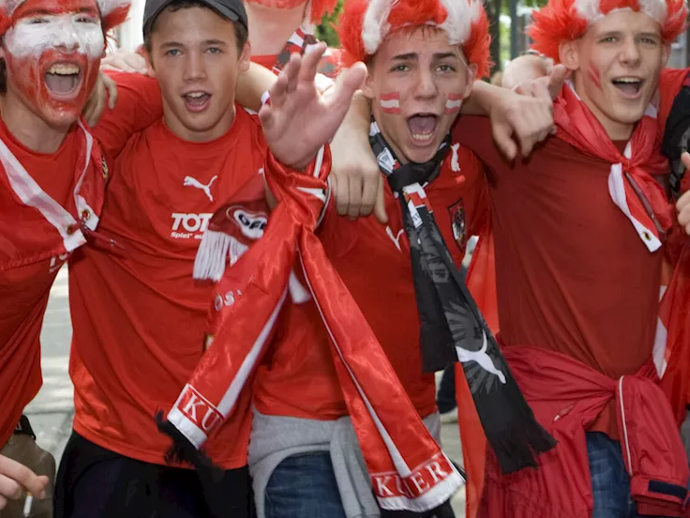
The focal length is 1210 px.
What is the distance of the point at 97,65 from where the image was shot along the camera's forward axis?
3.52 m

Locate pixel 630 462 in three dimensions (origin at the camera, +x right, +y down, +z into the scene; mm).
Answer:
(809, 575, 3435)

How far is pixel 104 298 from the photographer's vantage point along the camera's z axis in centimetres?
368

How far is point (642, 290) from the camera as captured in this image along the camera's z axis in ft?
11.9

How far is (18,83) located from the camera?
339 centimetres

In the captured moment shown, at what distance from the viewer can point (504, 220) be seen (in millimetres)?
3748

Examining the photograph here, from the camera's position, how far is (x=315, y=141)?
10.1ft

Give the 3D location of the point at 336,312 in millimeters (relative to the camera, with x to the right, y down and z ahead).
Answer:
(-23, 135, 3107)

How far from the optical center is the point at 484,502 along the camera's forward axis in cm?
372

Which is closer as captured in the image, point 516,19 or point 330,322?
point 330,322

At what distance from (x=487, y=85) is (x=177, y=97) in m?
0.94

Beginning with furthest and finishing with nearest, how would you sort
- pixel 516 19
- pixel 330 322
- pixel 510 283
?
pixel 516 19 → pixel 510 283 → pixel 330 322

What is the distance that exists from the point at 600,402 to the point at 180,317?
4.09 ft

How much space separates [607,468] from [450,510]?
594mm

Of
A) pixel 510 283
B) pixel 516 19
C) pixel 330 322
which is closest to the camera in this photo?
pixel 330 322

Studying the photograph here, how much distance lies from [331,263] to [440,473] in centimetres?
65

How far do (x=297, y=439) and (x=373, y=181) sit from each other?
72cm

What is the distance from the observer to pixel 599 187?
361 centimetres

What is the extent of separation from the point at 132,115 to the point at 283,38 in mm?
1529

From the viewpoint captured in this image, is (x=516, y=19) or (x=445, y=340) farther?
(x=516, y=19)

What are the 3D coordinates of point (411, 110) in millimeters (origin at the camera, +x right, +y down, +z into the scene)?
(189, -426, 3472)

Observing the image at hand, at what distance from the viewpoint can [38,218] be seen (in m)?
3.43

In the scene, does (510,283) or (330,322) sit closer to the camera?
(330,322)
